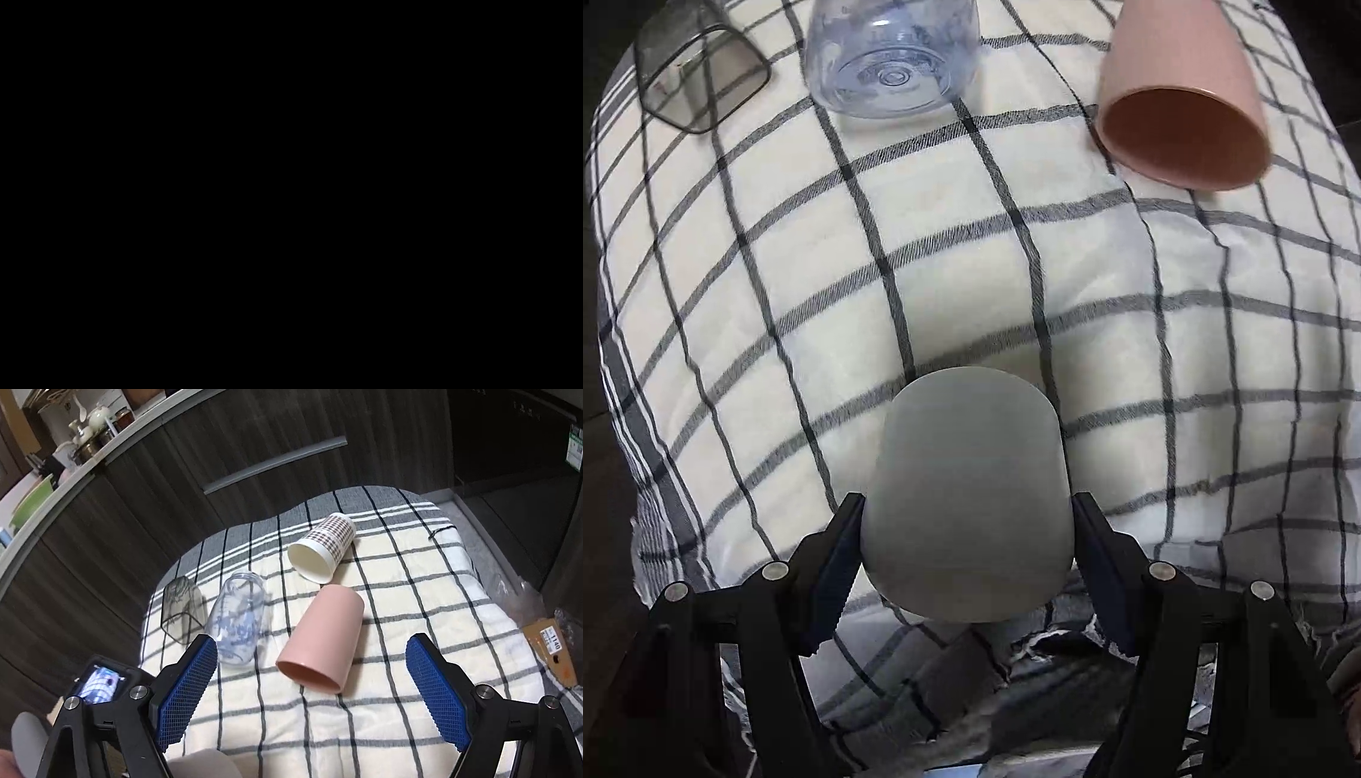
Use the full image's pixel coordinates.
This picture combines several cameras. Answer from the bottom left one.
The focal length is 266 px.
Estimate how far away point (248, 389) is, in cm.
71.9
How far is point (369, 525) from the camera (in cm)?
43.2
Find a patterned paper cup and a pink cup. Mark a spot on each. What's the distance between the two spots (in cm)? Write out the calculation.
Patterned paper cup: pixel (322, 546), depth ≈ 34.6 cm
Pink cup: pixel (322, 643), depth ≈ 24.4 cm
Difference across the image ≈ 9.8 cm
Depth difference = 34.6 - 24.4 = 10.2 cm
Distance = √(difference across the image² + depth difference²) = √(9.8² + 10.2²) = 14.1 cm
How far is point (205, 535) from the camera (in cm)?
114.5
